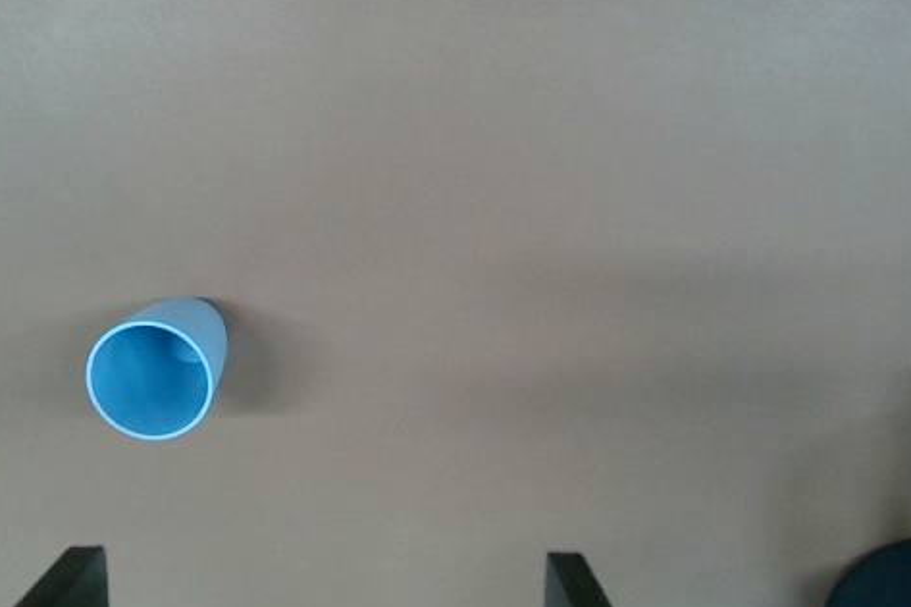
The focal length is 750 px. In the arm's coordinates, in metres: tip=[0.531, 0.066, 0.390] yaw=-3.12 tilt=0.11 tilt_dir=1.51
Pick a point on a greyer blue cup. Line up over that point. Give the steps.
Greyer blue cup: pixel (156, 367)
Going straight down, the gripper lands at: (367, 257)
Offset right in the image: about -0.153 m
Offset up in the image: about -0.076 m
Image right, in the arm's axes = (cos(yaw), sin(yaw)) = (cos(-3.12), sin(-3.12)) = (-1.000, -0.022)
Image up, in the arm's axes = (-sin(yaw), cos(yaw)) = (0.022, -1.000)
Move = offset right * image right + offset up * image up = -0.153 * (-1.000, -0.022) + (-0.076) * (0.022, -1.000) = (0.151, 0.079) m
Target = tip + move = (0.531, 0.066) + (0.151, 0.079) = (0.682, 0.145) m
Length of the move = sqrt(0.151^2 + 0.079^2) = 0.170 m
Lined up before moving (within 0.02 m)? 0.170 >= 0.02, so no
